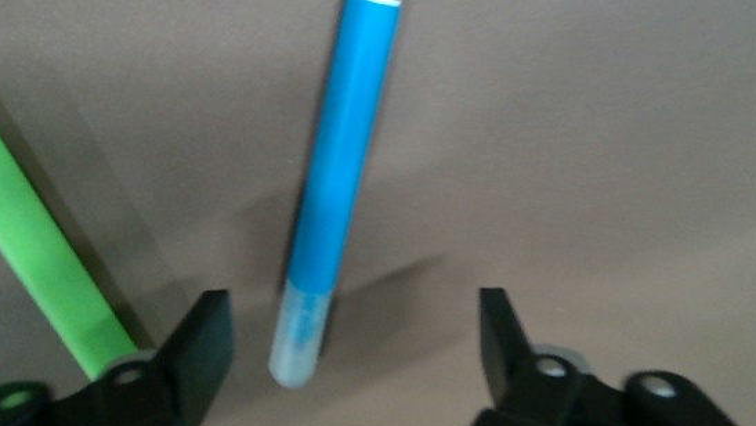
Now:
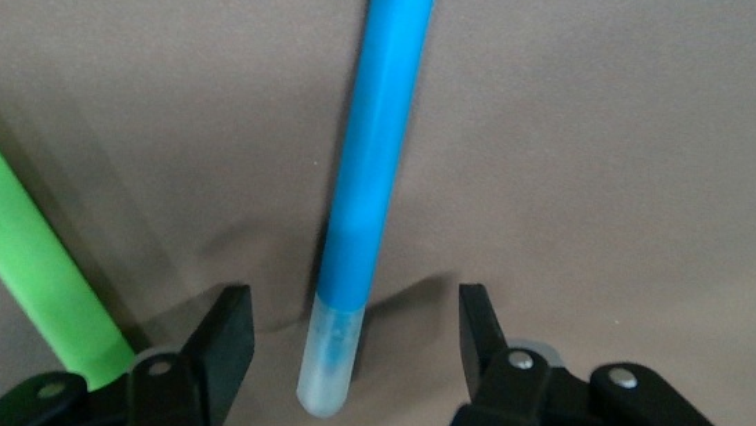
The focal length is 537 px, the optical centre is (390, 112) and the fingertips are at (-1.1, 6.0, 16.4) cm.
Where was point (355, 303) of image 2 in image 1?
[322, 287]
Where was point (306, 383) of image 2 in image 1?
[277, 357]
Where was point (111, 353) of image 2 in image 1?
[102, 326]
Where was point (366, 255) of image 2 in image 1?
[334, 244]
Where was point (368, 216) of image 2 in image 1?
[335, 209]
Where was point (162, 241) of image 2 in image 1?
[150, 228]
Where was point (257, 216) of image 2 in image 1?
[237, 207]
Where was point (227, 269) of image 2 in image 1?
[209, 253]
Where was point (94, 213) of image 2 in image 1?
[89, 200]
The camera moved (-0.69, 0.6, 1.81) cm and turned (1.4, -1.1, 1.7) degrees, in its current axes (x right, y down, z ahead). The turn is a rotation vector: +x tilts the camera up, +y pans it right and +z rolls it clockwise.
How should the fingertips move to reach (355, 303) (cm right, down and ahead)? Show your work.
Match in image 1: (322, 287)
Lens distortion: small
Corrected for the turn = (322, 287) rotated by (-1.4, 1.1, -1.7) degrees = (337, 303)
Parallax in x = 337 - 355 = -18 px
Pixels from centre = 337 - 390 = -53 px
Depth = (focal length × move right - pixels from centre × move ahead) / parallax = (537 × (-0.69) - (-53) × 1.81) / (-18) = (-370.53 - (-95.93)) / (-18) = -274.6 / (-18) = 15.3 cm
Right of the camera = (x - centre x) × depth / focal length = (355 - 390) × 15.3 / 537 = -1.0 cm
Down from the camera = (y - centre y) × depth / focal length = (303 - 112) × 15.3 / 537 = 5.4 cm
Offset = (right, down, depth) - fingertips = (-1.0, 5.4, 15.3) - (-1.1, 6.0, 16.4) = (0.1, -0.6, -1.1) cm
Between the fingers? yes
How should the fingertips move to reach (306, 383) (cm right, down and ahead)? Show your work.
Match in image 1: (277, 357)
Lens distortion: small
Corrected for the turn = (277, 357) rotated by (-1.4, 1.1, -1.7) degrees = (294, 375)
Parallax in x = 294 - 306 = -12 px
Pixels from centre = 294 - 390 = -96 px
Depth = (focal length × move right - pixels from centre × move ahead) / parallax = (537 × (-0.69) - (-96) × 1.81) / (-12) = (-370.53 - (-173.76)) / (-12) = -196.77 / (-12) = 16.4 cm
Right of the camera = (x - centre x) × depth / focal length = (306 - 390) × 16.4 / 537 = -2.6 cm
Down from the camera = (y - centre y) × depth / focal length = (383 - 112) × 16.4 / 537 = 8.3 cm
Offset = (right, down, depth) - fingertips = (-2.6, 8.3, 16.4) - (-1.1, 6.0, 16.4) = (-1.5, 2.3, 0.0) cm
Between the fingers? no
